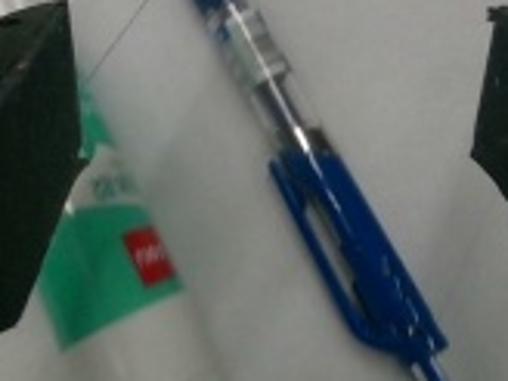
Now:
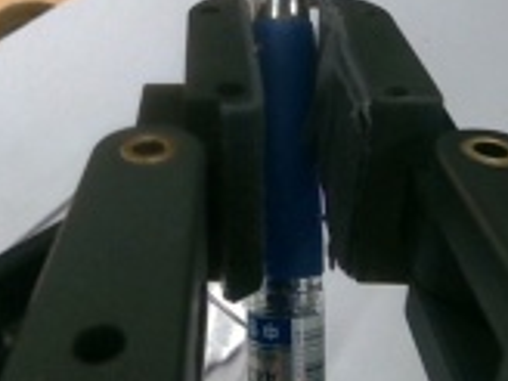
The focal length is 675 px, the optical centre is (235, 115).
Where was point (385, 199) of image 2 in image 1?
on the gripper
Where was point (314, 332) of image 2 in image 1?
moved
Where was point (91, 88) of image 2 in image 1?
out of view
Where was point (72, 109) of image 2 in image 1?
out of view
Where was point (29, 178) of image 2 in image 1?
out of view
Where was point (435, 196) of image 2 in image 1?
on the gripper
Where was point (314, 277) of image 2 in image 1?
on the gripper
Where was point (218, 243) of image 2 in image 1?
on the gripper
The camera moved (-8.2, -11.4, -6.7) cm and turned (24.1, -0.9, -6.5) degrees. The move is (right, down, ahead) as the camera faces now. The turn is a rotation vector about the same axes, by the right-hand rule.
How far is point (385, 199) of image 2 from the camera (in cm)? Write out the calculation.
Same point in image 1: it moves with the camera, so can't triangulate
Depth by eye ≈ 8.6 cm
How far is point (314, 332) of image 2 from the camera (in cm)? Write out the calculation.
Same point in image 1: it moved, so can't triangulate
Depth by eye ≈ 9.7 cm
